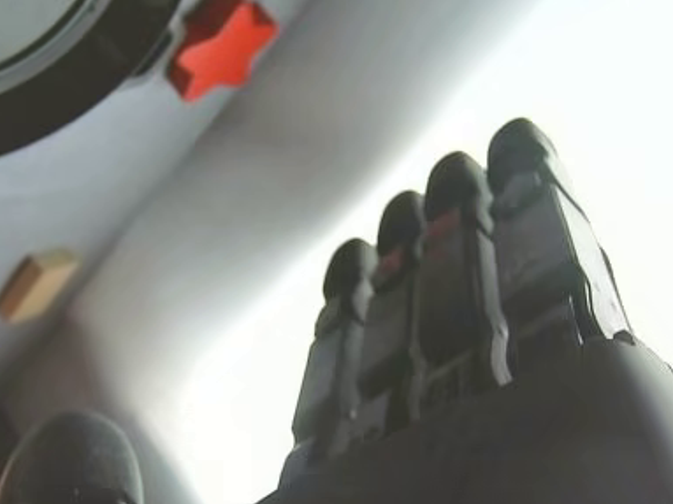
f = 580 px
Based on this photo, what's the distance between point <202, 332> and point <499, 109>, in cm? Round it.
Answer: 27 centimeters
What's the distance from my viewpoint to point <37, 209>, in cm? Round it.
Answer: 35 centimeters
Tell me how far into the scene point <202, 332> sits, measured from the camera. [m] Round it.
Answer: 0.45 meters
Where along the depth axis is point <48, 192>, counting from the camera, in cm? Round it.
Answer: 34 centimeters
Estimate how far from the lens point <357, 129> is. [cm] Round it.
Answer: 38 centimeters
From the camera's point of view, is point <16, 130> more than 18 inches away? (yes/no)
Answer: No
